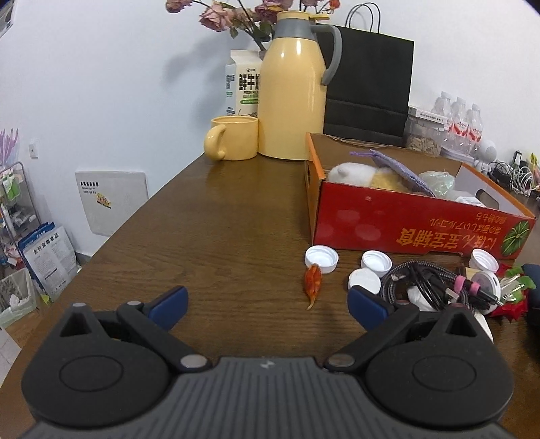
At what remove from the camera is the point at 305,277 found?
0.650ft

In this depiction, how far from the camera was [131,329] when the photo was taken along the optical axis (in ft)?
0.243

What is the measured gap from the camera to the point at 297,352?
0.491 ft

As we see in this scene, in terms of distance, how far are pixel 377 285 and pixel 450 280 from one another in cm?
6.9

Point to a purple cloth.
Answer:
(398, 167)

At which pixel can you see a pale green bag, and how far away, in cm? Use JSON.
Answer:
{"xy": [437, 181], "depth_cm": 31.2}

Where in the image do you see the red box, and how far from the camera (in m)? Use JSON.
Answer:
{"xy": [405, 230], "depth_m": 0.220}

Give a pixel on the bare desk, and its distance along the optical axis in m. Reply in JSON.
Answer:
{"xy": [203, 236], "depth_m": 0.255}

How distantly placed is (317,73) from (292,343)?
442 mm

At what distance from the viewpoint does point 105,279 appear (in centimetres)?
19.1

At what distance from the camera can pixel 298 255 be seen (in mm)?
235

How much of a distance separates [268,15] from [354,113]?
0.309 meters

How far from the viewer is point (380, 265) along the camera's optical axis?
0.693 feet

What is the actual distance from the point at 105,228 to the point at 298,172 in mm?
1000

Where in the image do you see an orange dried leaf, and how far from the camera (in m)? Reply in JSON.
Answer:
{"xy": [313, 282], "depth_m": 0.190}

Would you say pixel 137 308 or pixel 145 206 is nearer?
pixel 137 308

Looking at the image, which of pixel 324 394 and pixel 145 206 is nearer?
pixel 324 394

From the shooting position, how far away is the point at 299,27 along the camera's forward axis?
36.3 cm

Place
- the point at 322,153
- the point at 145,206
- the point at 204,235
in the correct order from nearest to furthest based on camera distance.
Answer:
the point at 204,235 < the point at 145,206 < the point at 322,153

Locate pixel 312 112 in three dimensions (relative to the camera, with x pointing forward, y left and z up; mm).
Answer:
(441, -83, 215)

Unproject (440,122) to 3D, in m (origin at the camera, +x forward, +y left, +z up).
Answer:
(0.469, -0.417, 0.250)

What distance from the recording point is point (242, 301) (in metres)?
0.186
